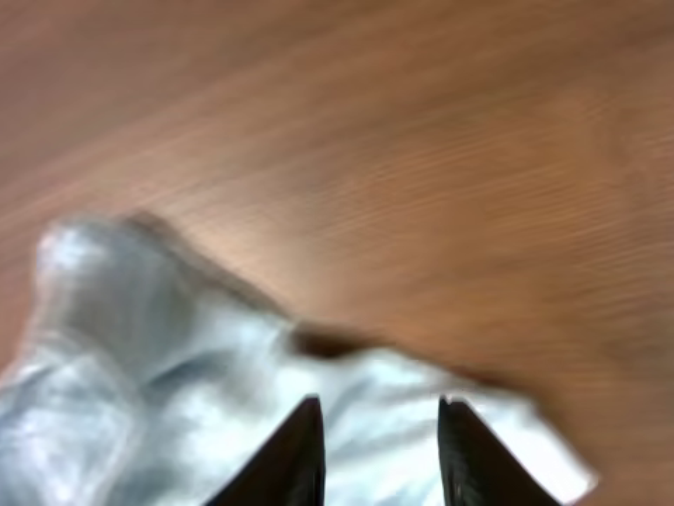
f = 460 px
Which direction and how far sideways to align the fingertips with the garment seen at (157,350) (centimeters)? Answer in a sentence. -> Measured left/right from the fingertips, the garment seen at (157,350) sits 10.3 cm left.
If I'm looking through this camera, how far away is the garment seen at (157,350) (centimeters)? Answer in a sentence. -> Measured from the camera, the garment seen at (157,350) is 19.9 cm away.
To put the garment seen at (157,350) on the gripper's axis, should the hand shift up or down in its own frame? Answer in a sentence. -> In the gripper frame, pointing straight at the garment seen at (157,350) requires the gripper to move down.
